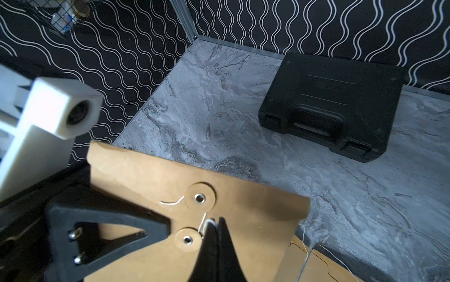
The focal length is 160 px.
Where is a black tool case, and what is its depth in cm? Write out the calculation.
Pixel: (330, 102)
Edge pixels: (319, 143), (340, 58)
Size in the image = sqrt((340 - 319)**2 + (143 - 58)**2) = 88 px
Actual size ~ 19.0 cm
Depth = focal length * actual size / size in the image = 160 * 19.0 / 88 = 34.5 cm
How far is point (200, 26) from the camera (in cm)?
65.2
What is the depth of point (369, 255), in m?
0.271
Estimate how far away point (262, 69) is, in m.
0.491
